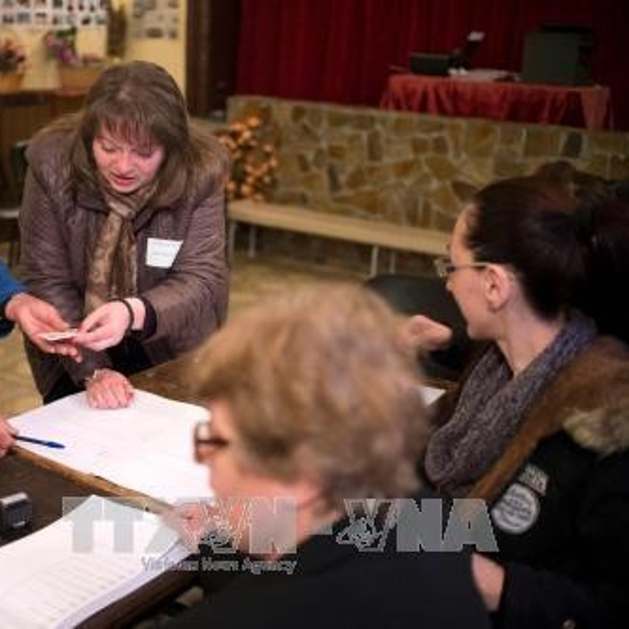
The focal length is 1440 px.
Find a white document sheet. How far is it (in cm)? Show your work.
Pixel: (125, 442)
Edges: (12, 418), (204, 467)
Size in the image = √((204 − 12)² + (467 − 418)²) = 198 px
Physical size ≈ 37.9 cm
Distance = focal length × physical size / size in the image = 1440 × 37.9 / 198 = 275.6 cm
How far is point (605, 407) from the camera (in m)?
2.27
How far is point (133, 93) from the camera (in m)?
3.00
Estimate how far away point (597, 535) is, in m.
2.24
